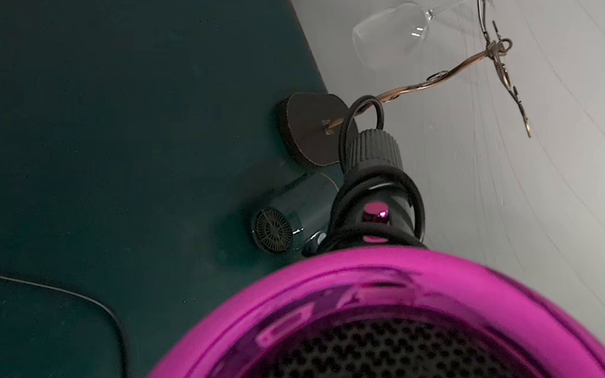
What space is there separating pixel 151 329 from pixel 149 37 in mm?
290

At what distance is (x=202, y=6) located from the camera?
22.02 inches

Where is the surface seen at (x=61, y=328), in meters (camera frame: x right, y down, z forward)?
(-0.170, 0.094, 0.342)

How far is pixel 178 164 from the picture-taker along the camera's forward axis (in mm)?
458

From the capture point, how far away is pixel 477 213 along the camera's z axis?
73.9 cm

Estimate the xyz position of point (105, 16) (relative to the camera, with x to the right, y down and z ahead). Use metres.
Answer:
(-0.194, -0.167, 0.444)

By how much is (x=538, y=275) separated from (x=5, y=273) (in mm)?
776

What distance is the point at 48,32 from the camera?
1.298ft

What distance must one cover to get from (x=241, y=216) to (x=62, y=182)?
0.186m

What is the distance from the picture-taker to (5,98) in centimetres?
35.6

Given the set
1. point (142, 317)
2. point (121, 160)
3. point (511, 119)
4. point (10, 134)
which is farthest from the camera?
point (511, 119)

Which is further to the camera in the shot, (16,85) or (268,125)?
(268,125)

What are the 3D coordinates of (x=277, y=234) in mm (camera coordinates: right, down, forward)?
(-24, 49, 484)

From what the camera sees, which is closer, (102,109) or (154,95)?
(102,109)

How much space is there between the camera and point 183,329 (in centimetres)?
41.1

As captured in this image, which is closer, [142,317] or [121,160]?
[142,317]

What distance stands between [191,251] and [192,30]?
0.875 feet

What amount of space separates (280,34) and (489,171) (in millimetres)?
453

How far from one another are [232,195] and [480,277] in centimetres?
45.3

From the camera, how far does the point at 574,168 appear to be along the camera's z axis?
62.2 cm

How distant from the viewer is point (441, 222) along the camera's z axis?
30.92 inches

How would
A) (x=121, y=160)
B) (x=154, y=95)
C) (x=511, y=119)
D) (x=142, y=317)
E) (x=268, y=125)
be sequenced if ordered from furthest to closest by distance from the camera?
1. (x=511, y=119)
2. (x=268, y=125)
3. (x=154, y=95)
4. (x=121, y=160)
5. (x=142, y=317)

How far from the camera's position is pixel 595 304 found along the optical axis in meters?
0.669
